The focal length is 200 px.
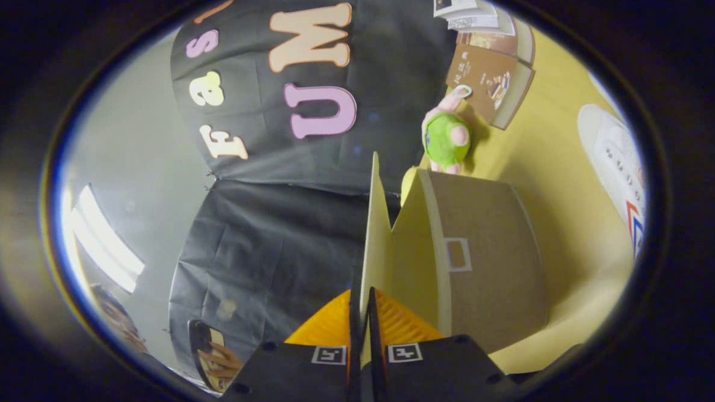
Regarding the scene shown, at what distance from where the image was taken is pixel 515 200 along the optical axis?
219 mm

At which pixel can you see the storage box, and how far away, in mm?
[489,261], 155 mm

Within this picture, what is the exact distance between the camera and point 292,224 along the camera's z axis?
102.9 centimetres

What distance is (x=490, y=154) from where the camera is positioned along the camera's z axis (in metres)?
0.315

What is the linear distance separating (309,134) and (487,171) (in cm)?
79.4

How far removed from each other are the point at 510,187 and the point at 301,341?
32.8 centimetres

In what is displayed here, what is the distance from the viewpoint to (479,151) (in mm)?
354

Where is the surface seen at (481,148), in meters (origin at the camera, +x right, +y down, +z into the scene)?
(0.259, -0.131, 0.344)

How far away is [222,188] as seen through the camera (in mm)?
1302

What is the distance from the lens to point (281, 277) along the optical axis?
0.838 metres

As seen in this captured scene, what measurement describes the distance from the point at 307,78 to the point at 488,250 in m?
0.844

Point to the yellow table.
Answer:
[549, 170]

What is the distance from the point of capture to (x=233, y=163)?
1.165m

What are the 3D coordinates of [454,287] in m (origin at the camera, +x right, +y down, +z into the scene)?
(0.083, 0.083, 0.139)

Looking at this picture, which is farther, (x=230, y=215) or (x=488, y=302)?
(x=230, y=215)

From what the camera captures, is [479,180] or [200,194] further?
[200,194]

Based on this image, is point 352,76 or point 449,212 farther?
point 352,76

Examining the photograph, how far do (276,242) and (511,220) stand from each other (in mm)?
1020

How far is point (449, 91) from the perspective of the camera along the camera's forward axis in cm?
48.7
